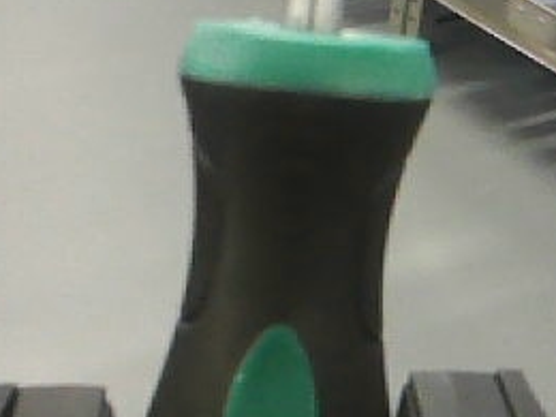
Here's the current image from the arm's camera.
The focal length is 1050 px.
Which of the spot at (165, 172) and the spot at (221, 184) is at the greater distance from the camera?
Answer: The spot at (165, 172)
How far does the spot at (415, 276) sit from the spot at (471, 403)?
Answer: 183 cm
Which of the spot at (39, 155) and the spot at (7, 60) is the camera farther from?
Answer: The spot at (7, 60)
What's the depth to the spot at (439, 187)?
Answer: 216 cm
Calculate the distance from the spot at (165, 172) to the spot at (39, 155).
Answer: 27 cm
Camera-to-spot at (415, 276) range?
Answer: 191 cm
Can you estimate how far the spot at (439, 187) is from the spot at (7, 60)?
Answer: 109 cm
